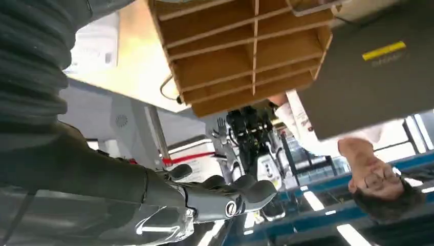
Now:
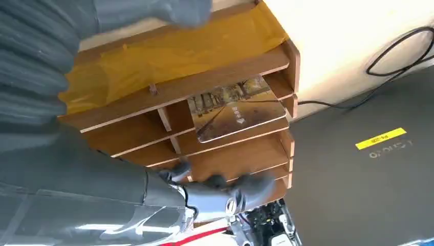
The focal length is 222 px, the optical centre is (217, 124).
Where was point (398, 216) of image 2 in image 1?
[386, 104]
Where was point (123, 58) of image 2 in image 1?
out of view
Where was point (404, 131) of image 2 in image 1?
[404, 45]
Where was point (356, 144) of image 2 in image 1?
[363, 55]
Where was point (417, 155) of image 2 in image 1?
[410, 63]
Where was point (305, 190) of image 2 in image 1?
[317, 90]
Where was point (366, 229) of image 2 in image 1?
[361, 114]
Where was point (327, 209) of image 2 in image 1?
[333, 103]
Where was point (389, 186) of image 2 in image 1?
[383, 85]
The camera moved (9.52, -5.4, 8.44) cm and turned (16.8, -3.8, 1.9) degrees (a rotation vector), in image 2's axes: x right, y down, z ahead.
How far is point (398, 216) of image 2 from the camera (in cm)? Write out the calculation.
Same point in image 1: (386, 104)
Lens distortion: small
With the camera's turn undone = (386, 104) rotated by (-16.8, 3.8, -1.9) degrees = (413, 164)
Disparity in y = 164 − 216 = -52 px
Pixels from centre = 164 − 124 = 40 px
Depth = (focal length × move down − pixels from centre × move ahead) ÷ disparity = (222 × (-5.4) − 40 × 8.44) ÷ (-52) = (-1198.8 − 337.6) ÷ (-52) = -1536.4 ÷ (-52) = 29.5 cm
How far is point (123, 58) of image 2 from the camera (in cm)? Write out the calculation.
Same point in image 1: out of view, so can't triangulate
Depth by eye ≈ 17.6 cm
